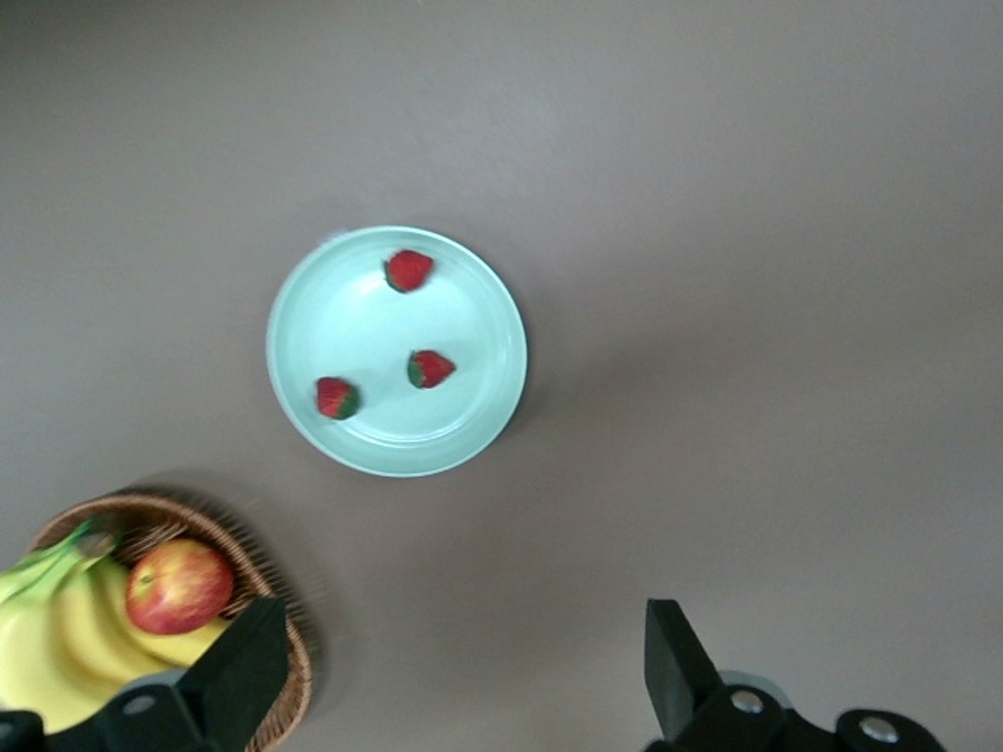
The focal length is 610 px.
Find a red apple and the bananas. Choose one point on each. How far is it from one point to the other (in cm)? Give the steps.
Red apple: pixel (179, 585), depth ≈ 46.8 cm
Bananas: pixel (57, 633), depth ≈ 45.0 cm
Gap in the image plane ≈ 8.7 cm
Depth gap = 46.8 - 45.0 = 1.8 cm
Total distance = √(gap in the image plane² + depth gap²) = √(8.7² + 1.8²) = 8.9 cm
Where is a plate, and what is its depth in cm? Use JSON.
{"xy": [353, 314], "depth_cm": 48.1}
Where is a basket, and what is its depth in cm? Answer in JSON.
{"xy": [165, 514], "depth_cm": 50.0}
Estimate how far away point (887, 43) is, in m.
0.440
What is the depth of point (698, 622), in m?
0.557
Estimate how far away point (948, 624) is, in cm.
55.9
